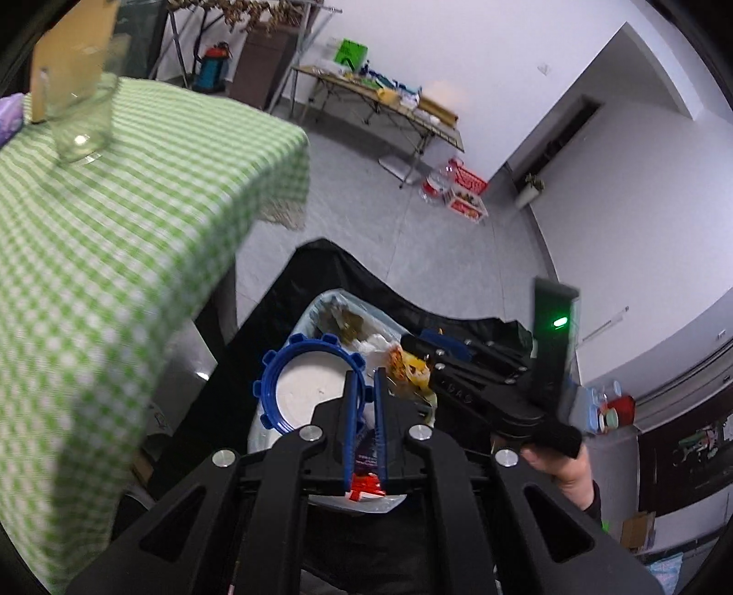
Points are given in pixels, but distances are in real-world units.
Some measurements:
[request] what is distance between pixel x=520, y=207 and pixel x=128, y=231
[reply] About 350.7 centimeters, straight-line.
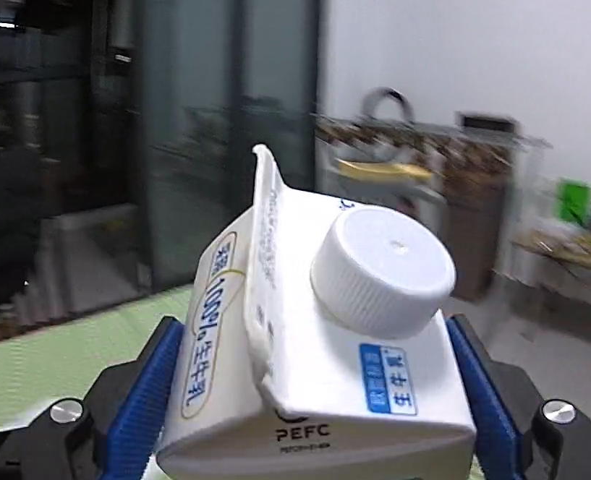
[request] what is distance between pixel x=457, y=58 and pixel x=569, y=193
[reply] About 106.7 centimeters, straight-line.
